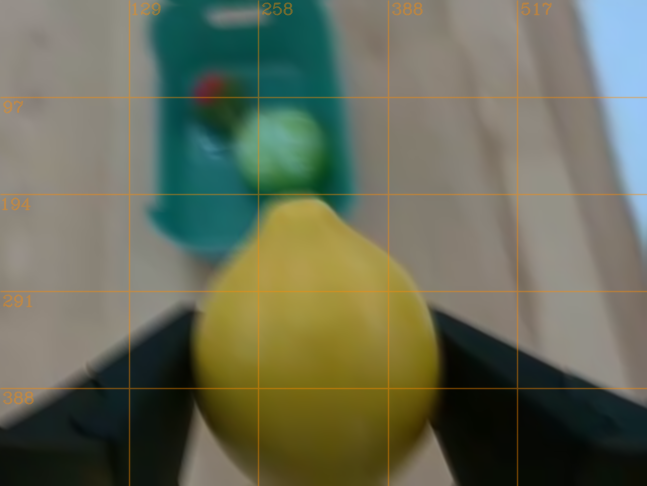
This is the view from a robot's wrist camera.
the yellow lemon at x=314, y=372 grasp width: 1.8 inches.
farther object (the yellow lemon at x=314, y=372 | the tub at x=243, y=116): The tub.
